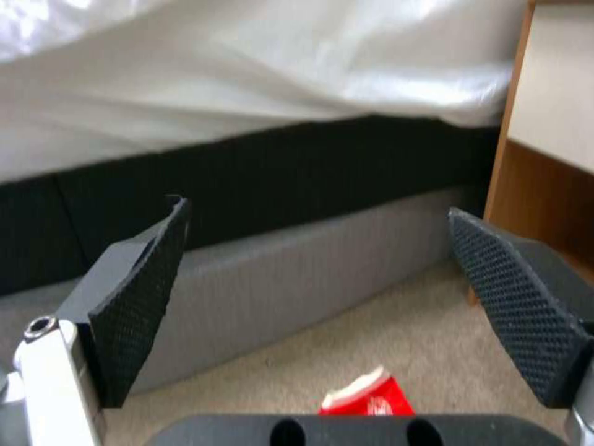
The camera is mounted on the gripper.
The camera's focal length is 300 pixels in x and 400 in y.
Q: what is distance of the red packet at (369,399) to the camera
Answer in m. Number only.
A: 0.463
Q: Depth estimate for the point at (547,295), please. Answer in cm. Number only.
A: 7.5
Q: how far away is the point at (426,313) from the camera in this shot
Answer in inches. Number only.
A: 23.7
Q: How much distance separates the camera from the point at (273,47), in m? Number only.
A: 0.369
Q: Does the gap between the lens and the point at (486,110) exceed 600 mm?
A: nope
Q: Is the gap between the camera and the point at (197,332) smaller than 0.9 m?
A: yep
